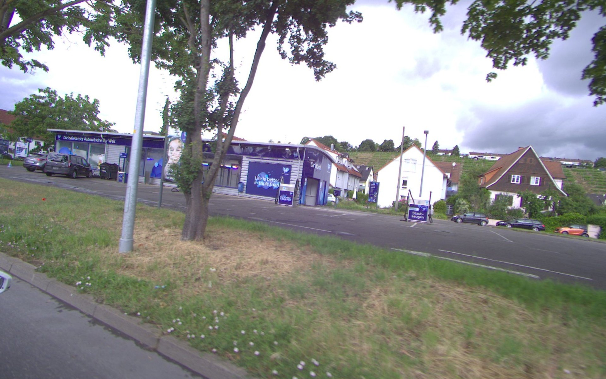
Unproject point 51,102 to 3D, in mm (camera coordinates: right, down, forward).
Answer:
(-32287, -11771, 39801)

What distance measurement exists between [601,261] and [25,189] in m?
18.5

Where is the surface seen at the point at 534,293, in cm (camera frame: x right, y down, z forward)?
(309, 123, 418)

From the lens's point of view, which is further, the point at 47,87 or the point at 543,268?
the point at 47,87

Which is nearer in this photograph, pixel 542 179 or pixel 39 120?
pixel 39 120

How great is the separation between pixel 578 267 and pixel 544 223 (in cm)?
3724

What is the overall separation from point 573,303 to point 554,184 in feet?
158

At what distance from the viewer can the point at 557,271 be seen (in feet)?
23.8

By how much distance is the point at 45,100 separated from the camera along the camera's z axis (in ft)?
131

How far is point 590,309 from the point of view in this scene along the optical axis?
3875mm

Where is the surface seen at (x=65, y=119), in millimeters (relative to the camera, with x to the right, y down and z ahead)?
(-33240, -10478, 43384)

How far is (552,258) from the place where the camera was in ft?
29.9

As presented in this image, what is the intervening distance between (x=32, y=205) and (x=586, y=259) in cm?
1612

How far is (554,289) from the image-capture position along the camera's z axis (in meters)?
4.30

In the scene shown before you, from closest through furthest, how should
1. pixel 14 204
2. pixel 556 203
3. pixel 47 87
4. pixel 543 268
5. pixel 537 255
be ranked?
pixel 543 268 < pixel 14 204 < pixel 537 255 < pixel 556 203 < pixel 47 87

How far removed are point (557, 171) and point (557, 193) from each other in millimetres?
8174

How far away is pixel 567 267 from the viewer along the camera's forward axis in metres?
7.79

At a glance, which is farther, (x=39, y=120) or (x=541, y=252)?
(x=39, y=120)

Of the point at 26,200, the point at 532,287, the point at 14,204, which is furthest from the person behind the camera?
the point at 26,200

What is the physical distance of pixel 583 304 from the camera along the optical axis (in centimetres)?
399

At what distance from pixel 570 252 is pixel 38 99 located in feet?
173

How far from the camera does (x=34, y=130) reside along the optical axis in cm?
3778

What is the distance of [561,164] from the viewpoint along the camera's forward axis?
46051mm
